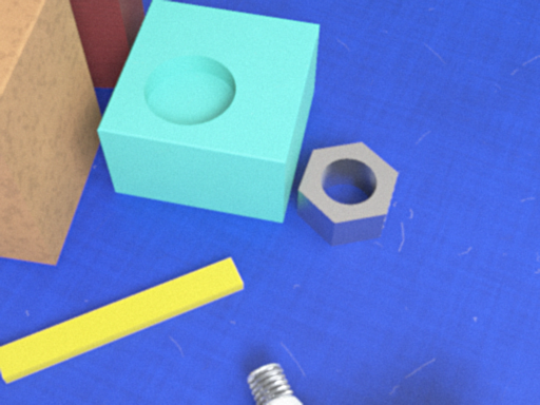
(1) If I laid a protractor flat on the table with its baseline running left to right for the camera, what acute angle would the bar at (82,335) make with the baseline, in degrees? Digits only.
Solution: 24
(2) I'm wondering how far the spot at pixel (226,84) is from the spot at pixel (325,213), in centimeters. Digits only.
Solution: 6.1
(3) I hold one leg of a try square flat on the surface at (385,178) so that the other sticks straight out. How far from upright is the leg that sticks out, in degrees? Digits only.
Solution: 0
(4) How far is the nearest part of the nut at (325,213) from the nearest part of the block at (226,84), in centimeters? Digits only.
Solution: 0.5
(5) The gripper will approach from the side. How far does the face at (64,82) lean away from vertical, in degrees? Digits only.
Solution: 0
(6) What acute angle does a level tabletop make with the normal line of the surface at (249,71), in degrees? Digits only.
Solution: 90
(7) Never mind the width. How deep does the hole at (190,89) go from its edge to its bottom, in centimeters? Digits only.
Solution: 0.9
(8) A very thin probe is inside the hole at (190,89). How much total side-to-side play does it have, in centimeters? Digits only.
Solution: 3.3
